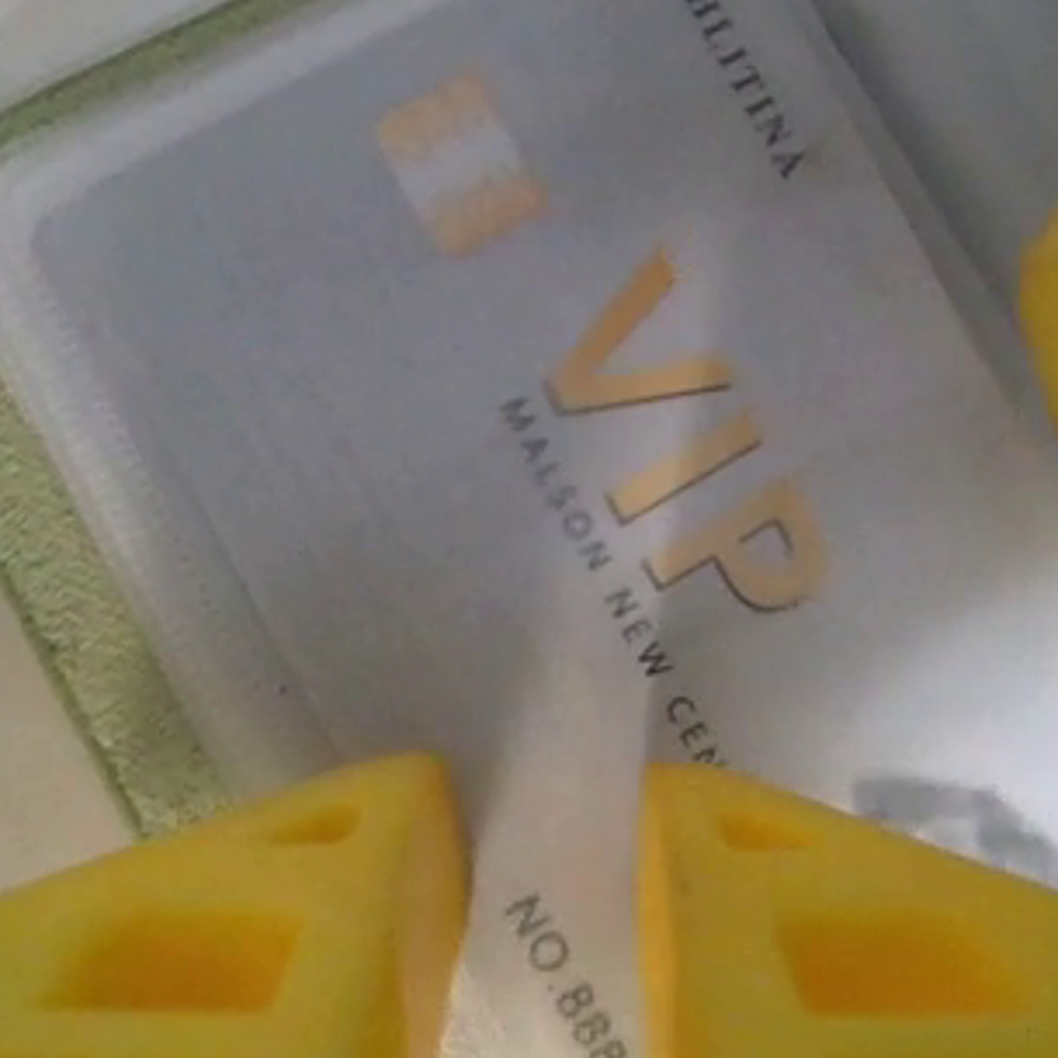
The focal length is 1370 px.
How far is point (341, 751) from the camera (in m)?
0.096
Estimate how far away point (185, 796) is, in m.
0.100
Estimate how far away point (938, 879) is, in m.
0.073
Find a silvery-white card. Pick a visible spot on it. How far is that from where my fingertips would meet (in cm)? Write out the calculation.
Where the fingertips would meet: at (536, 828), depth: about 9.4 cm
Silvery-white card: at (504, 303), depth: about 9.8 cm
Forward = object depth - fingertip depth = 9.8 - 9.4 = 0.4 cm
Right of the fingertips: about -0.2 cm
Down from the fingertips: about -3.6 cm
Distance = sqrt(forward^2 + right^2 + down^2) = sqrt(0.4^2 + (-0.2)^2 + (-3.6)^2) = 3.6 cm
